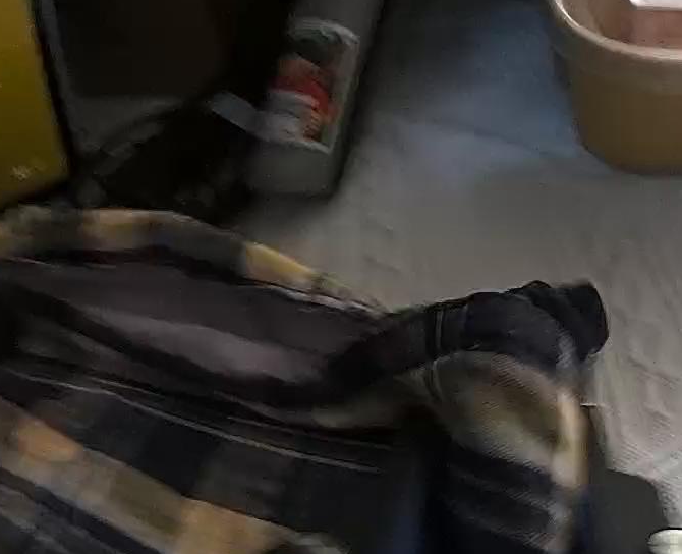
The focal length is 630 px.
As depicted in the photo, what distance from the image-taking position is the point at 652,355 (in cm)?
14.8

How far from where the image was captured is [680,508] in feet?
0.395

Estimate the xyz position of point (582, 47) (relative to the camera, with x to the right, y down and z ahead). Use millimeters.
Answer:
(67, -67, 163)

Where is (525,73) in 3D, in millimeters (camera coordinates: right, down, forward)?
(75, -86, 246)

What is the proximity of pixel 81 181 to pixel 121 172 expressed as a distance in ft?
0.086

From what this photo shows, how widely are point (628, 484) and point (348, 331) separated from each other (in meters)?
0.058

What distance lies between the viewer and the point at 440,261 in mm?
190

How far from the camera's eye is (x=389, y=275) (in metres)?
0.193

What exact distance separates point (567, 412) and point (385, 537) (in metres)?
0.036

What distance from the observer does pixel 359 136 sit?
0.800 feet

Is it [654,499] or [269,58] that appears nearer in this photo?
[654,499]

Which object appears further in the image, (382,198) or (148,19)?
(148,19)

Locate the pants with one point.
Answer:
(99, 487)

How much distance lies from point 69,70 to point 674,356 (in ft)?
0.863

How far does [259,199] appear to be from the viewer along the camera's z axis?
0.235 metres

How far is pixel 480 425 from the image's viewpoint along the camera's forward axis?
9.7 centimetres

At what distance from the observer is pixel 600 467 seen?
0.295ft
